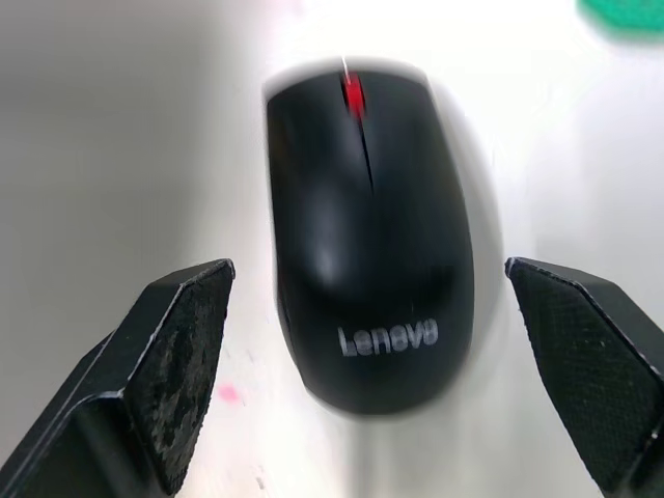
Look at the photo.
Check: pixel (x=569, y=276) nearer than 20 centimeters to camera?
yes
How far is the red scroll wheel at (x=355, y=94) away from pixel (x=589, y=334)?
approx. 8.9 centimeters
Pixel (x=589, y=334) and the red scroll wheel at (x=355, y=94): which is further from the camera?
the red scroll wheel at (x=355, y=94)
From the camera's point of view, is pixel (x=184, y=285) or pixel (x=526, y=192) farther away?
pixel (x=526, y=192)
Tell me the distance from the camera to pixel (x=363, y=213).
approx. 10.9 centimeters
How far off is pixel (x=320, y=354) from whoever took this picture?
approx. 10.3 centimeters
What depth does the camera see pixel (x=372, y=248) at?
approx. 10.5 centimeters
